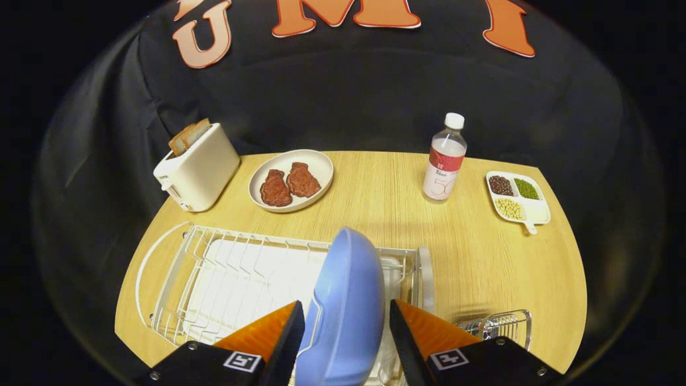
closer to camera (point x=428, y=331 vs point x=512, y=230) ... Point x=428, y=331.
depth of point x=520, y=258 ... 26.2 cm.
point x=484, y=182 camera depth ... 40.2 cm.
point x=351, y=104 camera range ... 49.4 cm.
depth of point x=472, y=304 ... 23.1 cm.
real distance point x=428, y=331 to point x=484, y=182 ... 42.9 cm.
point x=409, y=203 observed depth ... 38.8 cm.
